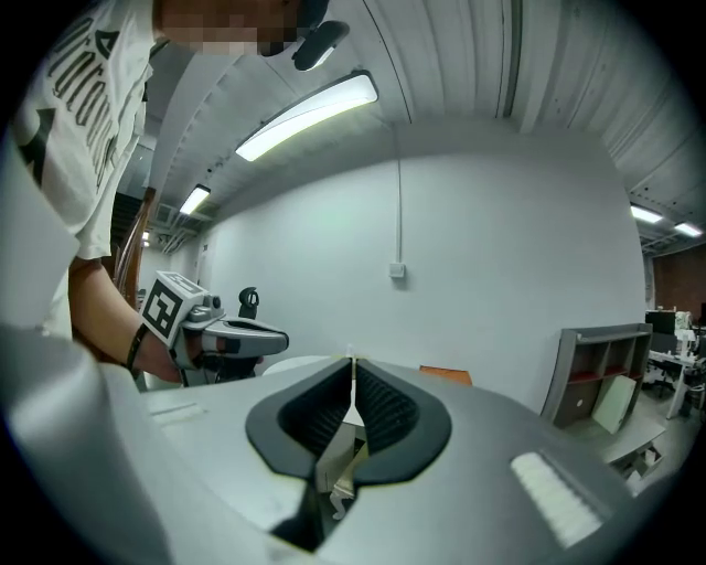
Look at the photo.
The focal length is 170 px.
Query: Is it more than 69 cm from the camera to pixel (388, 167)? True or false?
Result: true
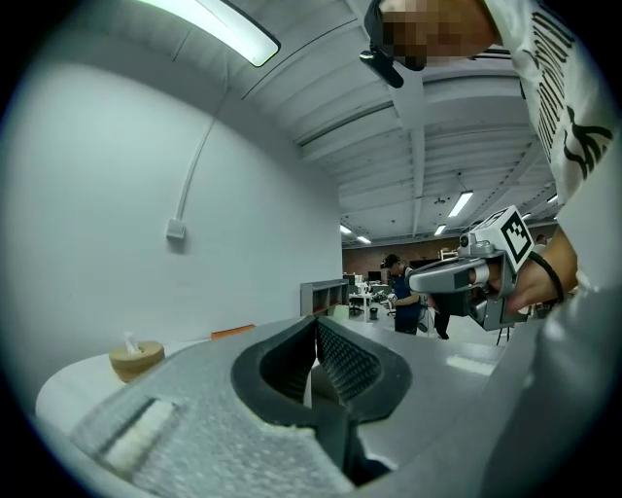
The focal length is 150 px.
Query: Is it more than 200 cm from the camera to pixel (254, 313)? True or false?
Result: false
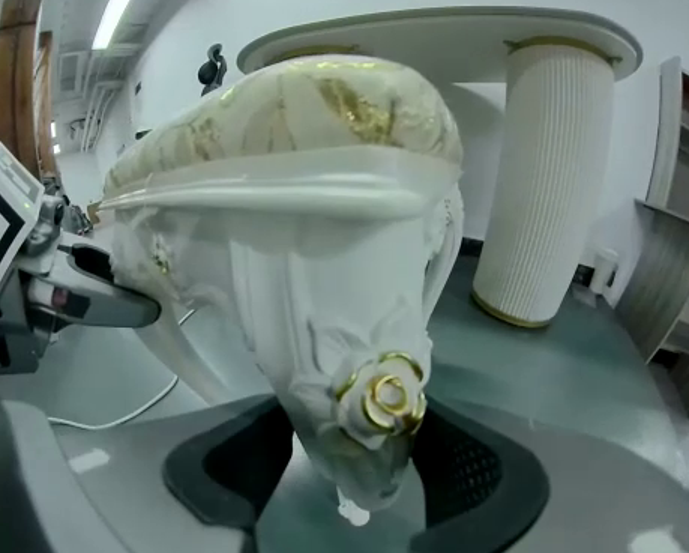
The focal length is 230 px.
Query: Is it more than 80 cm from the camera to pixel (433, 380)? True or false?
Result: false
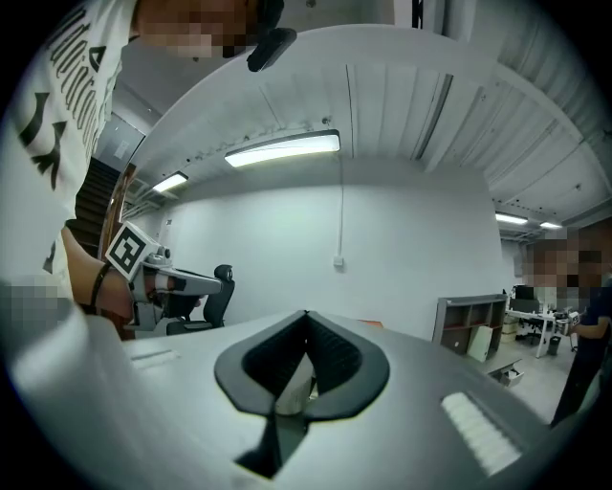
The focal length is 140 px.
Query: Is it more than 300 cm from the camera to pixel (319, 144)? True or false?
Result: false
